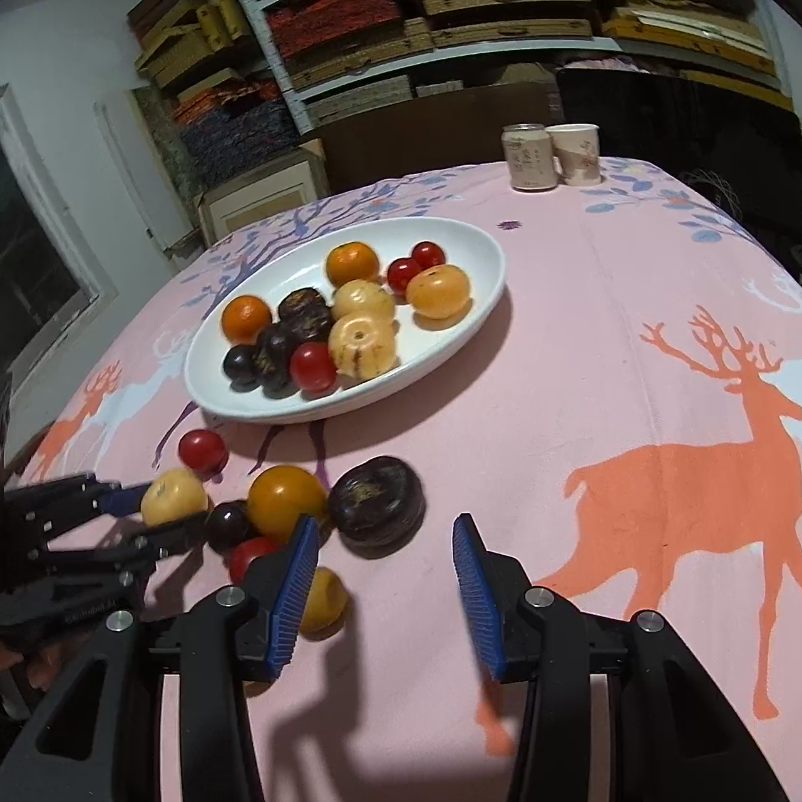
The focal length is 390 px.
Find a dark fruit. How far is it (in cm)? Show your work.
Position in the image: (375, 504)
Edges: (335, 525), (420, 483)
Size in the image = √((420 − 335)² + (525 − 483)²) = 95 px
Actual size ≈ 4.1 cm
Depth = focal length × actual size / size in the image = 390 × 4.1 / 95 = 16.8 cm
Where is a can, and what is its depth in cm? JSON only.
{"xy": [528, 148], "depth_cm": 36.4}
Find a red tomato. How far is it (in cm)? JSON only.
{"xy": [313, 371], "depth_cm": 22.4}
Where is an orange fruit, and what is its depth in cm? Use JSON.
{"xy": [246, 315], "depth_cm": 28.1}
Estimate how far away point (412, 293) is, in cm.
24.3
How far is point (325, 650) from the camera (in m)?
0.141
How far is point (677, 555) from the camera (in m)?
0.117
